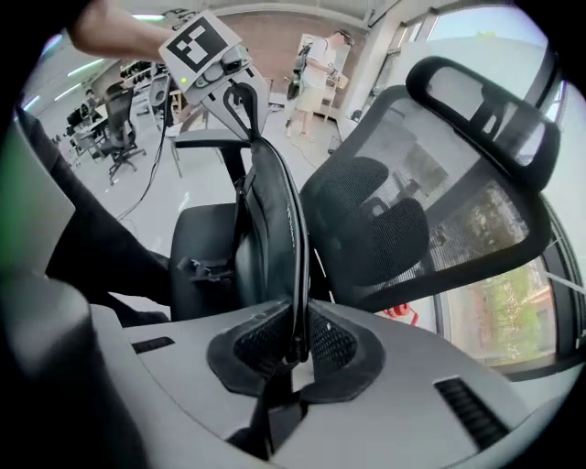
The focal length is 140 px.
Of the pair point <346, 112> and point <384, 192>, the one farther out is point <346, 112>.
Depth comparison of point <361, 215> and point <185, 191>: the farther is point <185, 191>.
The z-distance from the camera to point <405, 245> is 24 cm.
Ranking point <336, 180> and point <388, 302> by depth, the farther comes out as point <336, 180>.
